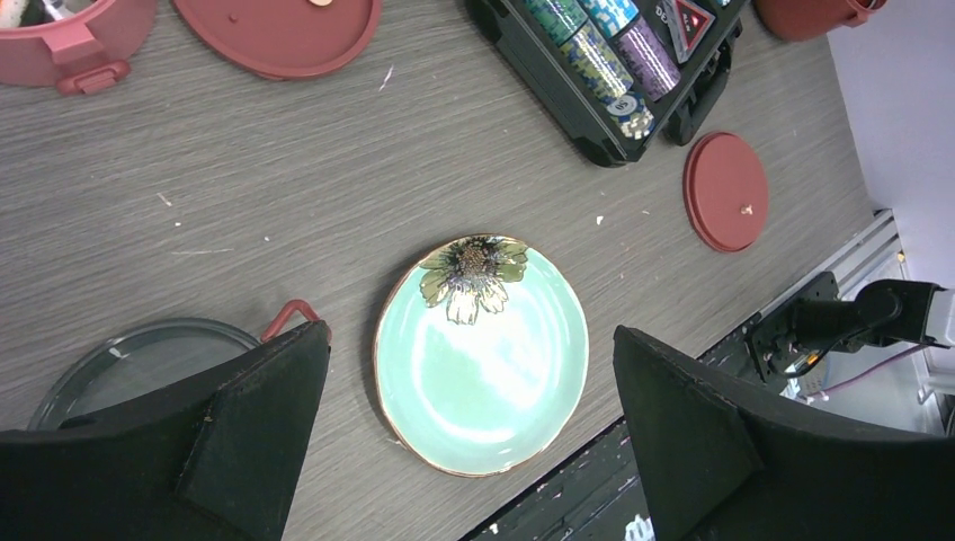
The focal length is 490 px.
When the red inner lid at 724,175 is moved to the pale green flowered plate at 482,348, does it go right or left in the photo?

left

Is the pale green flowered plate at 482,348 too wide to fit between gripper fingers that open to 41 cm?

no

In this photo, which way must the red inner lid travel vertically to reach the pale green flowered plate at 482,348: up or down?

down

